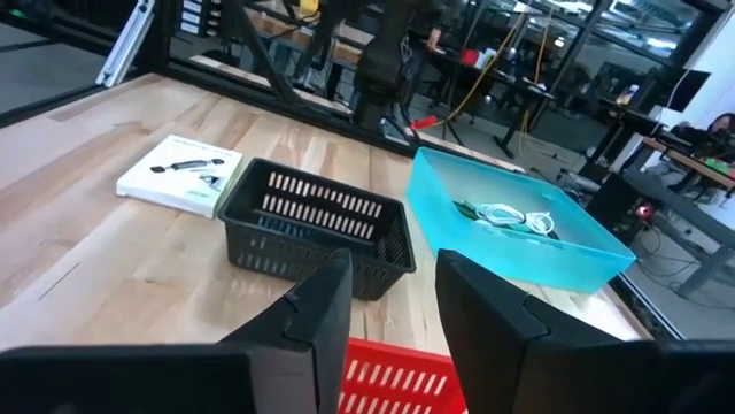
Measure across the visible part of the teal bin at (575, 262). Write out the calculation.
Real size ≈ 28.2 cm
Edge pixels: (408, 194), (632, 262)
Size in the image = √((632 - 408)² + (262 - 194)²) = 234 px
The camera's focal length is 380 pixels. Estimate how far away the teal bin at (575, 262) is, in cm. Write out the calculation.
Depth = focal length × real size / size in the image = 380 × 28.2 / 234 = 45.8 cm
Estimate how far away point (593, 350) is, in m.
0.050
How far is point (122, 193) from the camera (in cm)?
32.8
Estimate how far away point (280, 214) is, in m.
0.378
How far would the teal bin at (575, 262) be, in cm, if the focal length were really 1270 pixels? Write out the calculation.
Depth = focal length × real size / size in the image = 1270 × 28.2 / 234 = 153.1 cm
